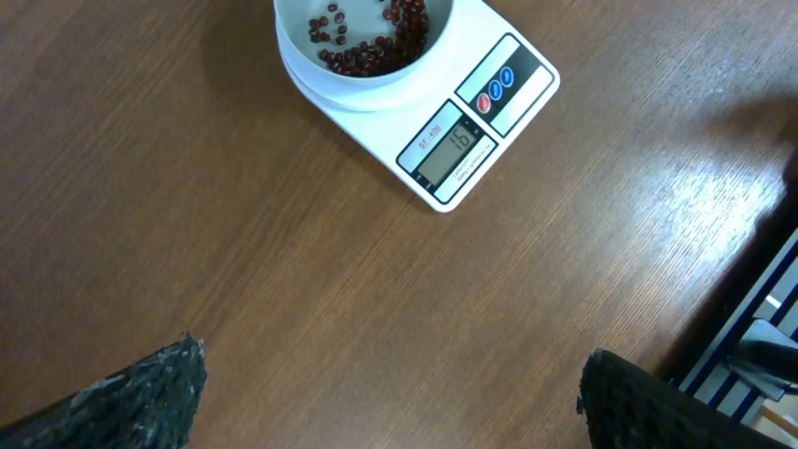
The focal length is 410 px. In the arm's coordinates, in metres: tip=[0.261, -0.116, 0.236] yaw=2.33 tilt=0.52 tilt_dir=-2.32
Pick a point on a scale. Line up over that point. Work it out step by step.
Scale: pixel (437, 122)
Spot straight below the gripper: (408, 283)
Gap right in the picture ≈ 0.022 m
Gap up in the picture ≈ 0.131 m
Picture right, in the arm's axes = (cos(yaw), sin(yaw)) = (cos(2.33), sin(2.33)) = (-0.688, 0.725)
Picture up, in the arm's axes = (-sin(yaw), cos(yaw)) = (-0.725, -0.688)
Move = gap right * picture right + gap up * picture up = 0.022 * (-0.688, 0.725) + 0.131 * (-0.725, -0.688) = (-0.110, -0.074) m
Target = tip + move = (0.261, -0.116) + (-0.110, -0.074) = (0.151, -0.190) m
Distance to move = sqrt((-0.110)^2 + (-0.074)^2) = 0.133 m
Lined up before moving (within 0.02 m)? 0.133 >= 0.02, so no
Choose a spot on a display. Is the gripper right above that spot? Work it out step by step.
Display: pixel (458, 141)
Spot straight below the gripper: (408, 283)
Gap right in the picture ≈ 0.040 m
Gap up in the picture ≈ 0.116 m
Picture right, in the arm's axes = (cos(yaw), sin(yaw)) = (cos(2.33), sin(2.33)) = (-0.688, 0.725)
Picture up, in the arm's axes = (-sin(yaw), cos(yaw)) = (-0.725, -0.688)
Move = gap right * picture right + gap up * picture up = 0.040 * (-0.688, 0.725) + 0.116 * (-0.725, -0.688) = (-0.112, -0.051) m
Target = tip + move = (0.261, -0.116) + (-0.112, -0.051) = (0.149, -0.167) m
Distance to move = sqrt((-0.112)^2 + (-0.051)^2) = 0.123 m
Lined up (within 0.02 m)? 0.123 >= 0.02, so no
